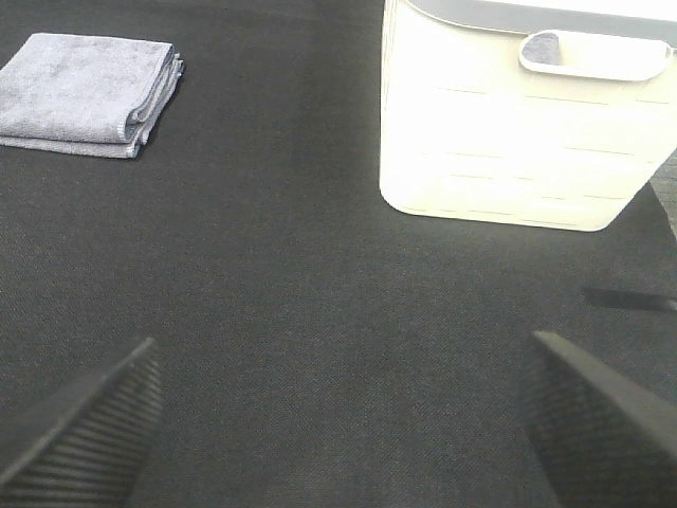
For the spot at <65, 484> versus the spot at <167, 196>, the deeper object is the spot at <167, 196>.
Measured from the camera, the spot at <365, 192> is 49.7 cm away.
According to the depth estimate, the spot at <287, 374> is 37.6 cm from the camera.
